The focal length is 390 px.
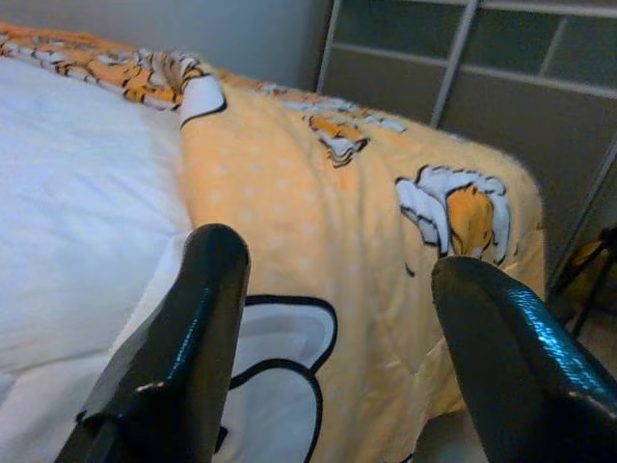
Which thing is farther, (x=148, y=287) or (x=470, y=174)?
(x=470, y=174)

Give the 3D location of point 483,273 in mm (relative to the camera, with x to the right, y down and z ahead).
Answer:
(38, 9, 87)

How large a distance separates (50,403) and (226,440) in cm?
8.8

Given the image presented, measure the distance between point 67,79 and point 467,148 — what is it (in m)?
0.71

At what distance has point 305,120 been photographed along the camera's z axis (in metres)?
0.62

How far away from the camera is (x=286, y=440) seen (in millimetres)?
241

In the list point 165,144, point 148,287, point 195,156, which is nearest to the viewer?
point 148,287

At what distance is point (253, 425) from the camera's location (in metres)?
0.22

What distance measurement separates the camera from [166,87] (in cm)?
65.0

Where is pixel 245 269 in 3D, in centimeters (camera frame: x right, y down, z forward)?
(-1.7, 0.9, 10.2)

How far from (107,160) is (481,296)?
0.34 metres

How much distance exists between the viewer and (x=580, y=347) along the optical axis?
64 mm

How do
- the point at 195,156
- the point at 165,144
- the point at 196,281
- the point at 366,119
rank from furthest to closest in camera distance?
1. the point at 366,119
2. the point at 165,144
3. the point at 195,156
4. the point at 196,281

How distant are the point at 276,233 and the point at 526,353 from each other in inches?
8.58

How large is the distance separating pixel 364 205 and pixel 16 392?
0.940ft

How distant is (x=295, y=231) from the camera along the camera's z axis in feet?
0.93

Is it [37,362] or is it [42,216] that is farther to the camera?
[42,216]

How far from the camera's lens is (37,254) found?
0.706 ft

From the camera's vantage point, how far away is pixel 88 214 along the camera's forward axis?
0.840ft

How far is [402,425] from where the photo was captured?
1.284 ft

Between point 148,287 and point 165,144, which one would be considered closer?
point 148,287

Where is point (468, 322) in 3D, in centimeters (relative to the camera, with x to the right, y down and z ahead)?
(3.4, 1.9, 8.6)

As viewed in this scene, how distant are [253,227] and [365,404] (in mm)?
201
